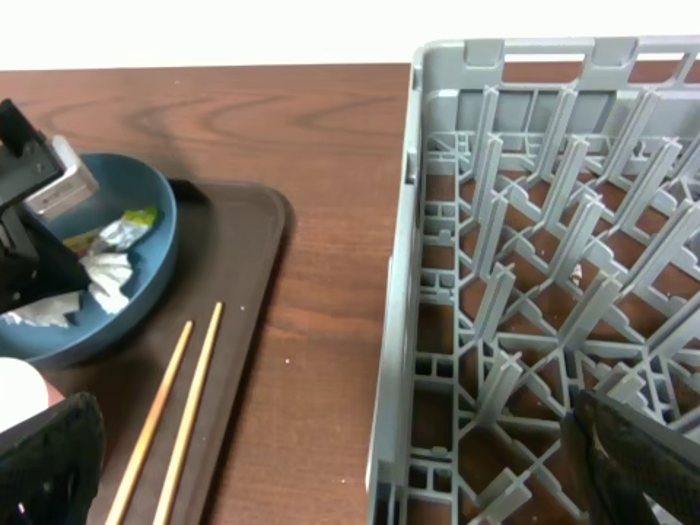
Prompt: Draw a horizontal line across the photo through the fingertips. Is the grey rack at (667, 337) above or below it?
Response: above

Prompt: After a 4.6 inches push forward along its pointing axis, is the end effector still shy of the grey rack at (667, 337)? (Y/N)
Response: Y

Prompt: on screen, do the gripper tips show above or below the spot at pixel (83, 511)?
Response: above

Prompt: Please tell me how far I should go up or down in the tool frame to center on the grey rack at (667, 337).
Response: 3.3 inches down

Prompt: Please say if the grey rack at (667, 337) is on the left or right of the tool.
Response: right

